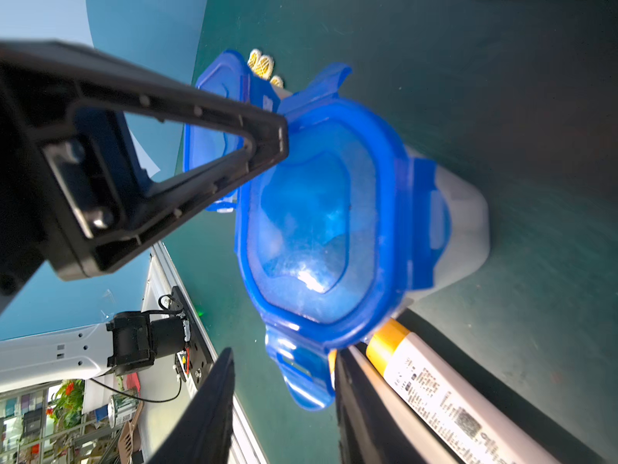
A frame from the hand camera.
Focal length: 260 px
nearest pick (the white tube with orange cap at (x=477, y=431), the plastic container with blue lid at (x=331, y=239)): The plastic container with blue lid
